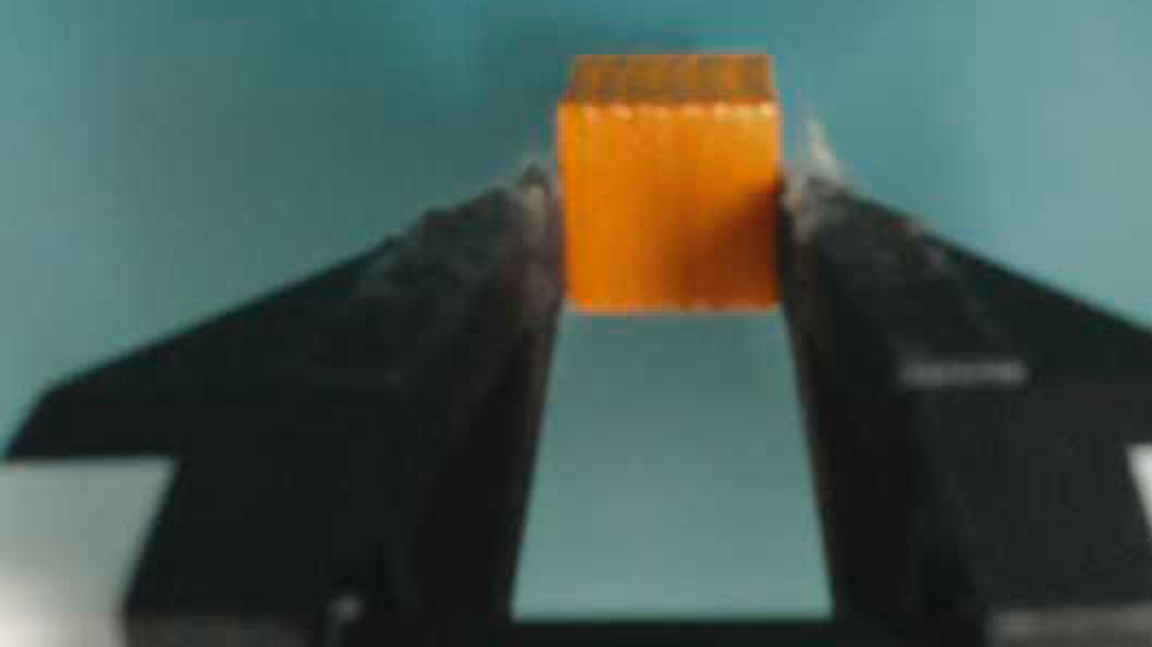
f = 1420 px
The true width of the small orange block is two centimetres.
